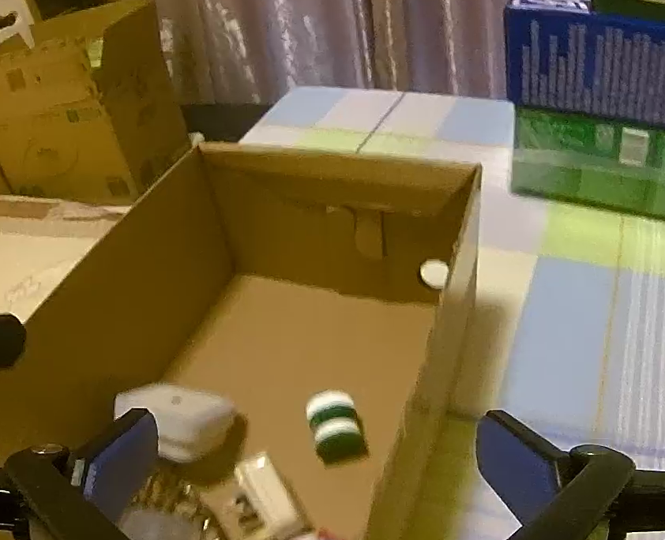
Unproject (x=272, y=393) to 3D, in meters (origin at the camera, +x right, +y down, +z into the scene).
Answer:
(-0.042, 0.086, 0.408)

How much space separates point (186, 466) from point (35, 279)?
0.80 m

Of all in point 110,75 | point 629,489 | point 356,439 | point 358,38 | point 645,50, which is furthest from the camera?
point 358,38

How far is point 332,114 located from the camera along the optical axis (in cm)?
71.9

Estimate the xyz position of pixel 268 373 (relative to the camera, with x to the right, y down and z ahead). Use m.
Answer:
(-0.046, 0.075, 0.422)

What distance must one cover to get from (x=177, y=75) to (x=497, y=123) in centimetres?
144.8

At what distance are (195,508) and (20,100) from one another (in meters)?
1.12

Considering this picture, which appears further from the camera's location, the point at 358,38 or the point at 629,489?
the point at 358,38

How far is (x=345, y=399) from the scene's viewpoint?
38.6cm

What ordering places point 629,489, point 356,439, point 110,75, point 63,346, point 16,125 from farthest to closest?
point 16,125, point 110,75, point 356,439, point 63,346, point 629,489

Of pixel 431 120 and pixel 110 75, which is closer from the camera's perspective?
pixel 431 120

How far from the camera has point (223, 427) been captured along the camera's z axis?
0.36m

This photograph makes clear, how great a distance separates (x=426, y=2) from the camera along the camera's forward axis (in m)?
1.40

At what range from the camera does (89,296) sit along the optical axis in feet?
1.13

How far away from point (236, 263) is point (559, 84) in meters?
0.31

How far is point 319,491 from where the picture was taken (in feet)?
1.13

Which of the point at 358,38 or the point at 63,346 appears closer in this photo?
the point at 63,346

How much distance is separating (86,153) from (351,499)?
105.0 cm

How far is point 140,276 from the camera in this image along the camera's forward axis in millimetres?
392

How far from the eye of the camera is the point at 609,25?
0.40m

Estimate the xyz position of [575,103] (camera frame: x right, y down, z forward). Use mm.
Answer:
(205, -140, 457)

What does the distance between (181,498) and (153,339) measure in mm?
139

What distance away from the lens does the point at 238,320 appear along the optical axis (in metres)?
0.47
